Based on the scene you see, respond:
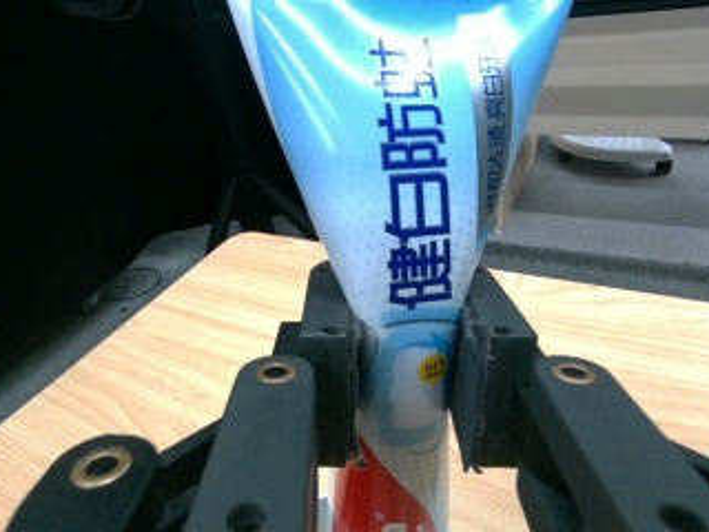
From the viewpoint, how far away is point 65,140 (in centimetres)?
121.9

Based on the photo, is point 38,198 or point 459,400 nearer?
point 459,400

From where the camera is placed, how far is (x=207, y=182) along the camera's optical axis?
1694mm

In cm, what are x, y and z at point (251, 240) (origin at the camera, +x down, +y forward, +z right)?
(-2.8, 52.7, -11.3)

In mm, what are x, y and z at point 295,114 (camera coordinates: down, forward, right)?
(-24, 75, -9)

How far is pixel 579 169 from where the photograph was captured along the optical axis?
1.87 m

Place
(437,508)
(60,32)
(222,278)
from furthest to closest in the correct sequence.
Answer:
(60,32), (222,278), (437,508)

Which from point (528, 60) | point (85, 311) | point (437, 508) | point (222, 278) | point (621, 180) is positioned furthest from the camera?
point (621, 180)

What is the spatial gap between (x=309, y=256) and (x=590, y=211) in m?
1.42

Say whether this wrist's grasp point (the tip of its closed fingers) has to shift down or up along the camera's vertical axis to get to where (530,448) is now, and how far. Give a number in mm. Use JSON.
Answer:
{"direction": "down", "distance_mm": 21}

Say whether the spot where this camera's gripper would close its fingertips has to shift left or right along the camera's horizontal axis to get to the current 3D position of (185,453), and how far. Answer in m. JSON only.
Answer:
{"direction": "left", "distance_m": 0.032}

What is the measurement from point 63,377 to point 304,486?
0.41 metres

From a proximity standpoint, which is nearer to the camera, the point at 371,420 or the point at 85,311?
the point at 371,420

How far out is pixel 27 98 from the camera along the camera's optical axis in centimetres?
111.7

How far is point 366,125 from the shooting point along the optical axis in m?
0.07

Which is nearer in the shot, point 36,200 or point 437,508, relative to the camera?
point 437,508

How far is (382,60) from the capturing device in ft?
0.24

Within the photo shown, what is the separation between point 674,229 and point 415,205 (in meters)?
1.69

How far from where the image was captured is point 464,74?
73mm

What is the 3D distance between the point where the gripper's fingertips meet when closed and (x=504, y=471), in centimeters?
20.5

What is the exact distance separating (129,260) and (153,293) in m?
0.13

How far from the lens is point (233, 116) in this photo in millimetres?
1370

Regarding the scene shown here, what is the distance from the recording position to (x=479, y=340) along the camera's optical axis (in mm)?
77

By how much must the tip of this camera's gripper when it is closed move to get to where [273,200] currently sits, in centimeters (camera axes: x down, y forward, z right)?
(-21.7, 144.1, -26.9)

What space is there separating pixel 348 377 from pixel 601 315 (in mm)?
331

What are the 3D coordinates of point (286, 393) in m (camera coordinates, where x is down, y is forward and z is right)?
(0.017, 0.066, -0.009)

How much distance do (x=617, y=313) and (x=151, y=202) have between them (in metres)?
1.45
